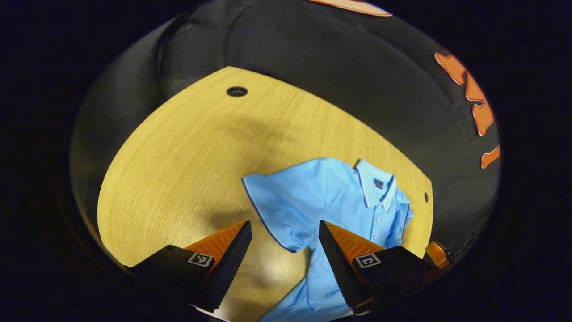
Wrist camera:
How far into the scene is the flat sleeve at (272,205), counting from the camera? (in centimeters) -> 20.9cm
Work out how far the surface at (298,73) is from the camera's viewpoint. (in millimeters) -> 341mm
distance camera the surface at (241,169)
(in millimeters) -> 223mm
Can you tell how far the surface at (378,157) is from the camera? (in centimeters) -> 36.0cm
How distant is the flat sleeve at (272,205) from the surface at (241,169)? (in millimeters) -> 82mm
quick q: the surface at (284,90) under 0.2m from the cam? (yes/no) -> no
